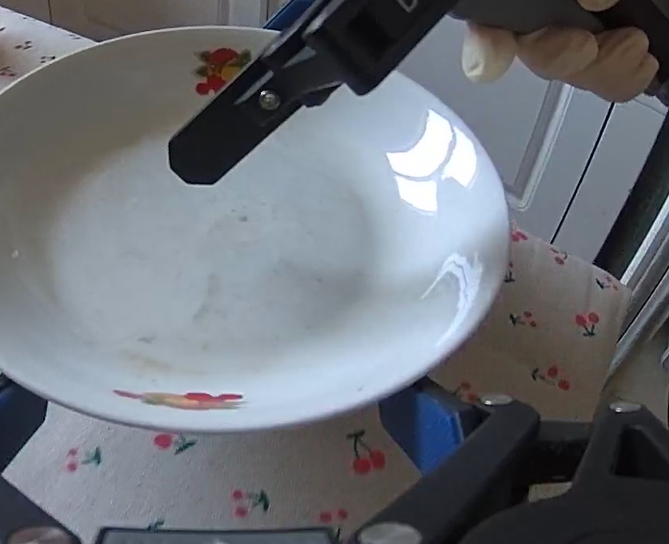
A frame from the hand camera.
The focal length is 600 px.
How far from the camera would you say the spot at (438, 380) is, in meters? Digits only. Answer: 0.233
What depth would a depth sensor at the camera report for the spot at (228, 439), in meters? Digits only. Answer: 0.201
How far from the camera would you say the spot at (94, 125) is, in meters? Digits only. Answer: 0.197
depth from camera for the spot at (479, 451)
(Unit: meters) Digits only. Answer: 0.085
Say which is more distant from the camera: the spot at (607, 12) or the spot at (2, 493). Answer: spot at (607, 12)
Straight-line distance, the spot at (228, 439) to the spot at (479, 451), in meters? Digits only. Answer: 0.133
